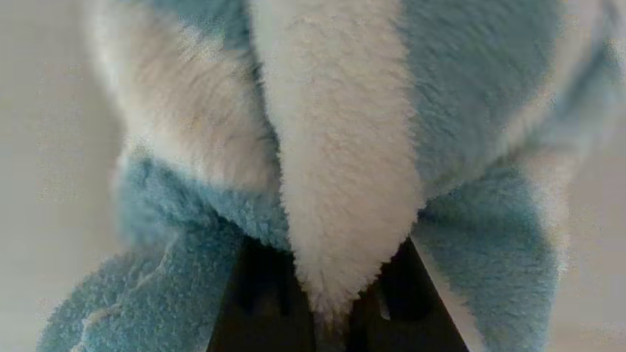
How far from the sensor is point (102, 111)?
0.178 meters

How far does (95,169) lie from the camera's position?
0.594ft

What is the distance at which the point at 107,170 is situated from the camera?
0.182 meters

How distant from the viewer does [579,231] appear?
8.05 inches
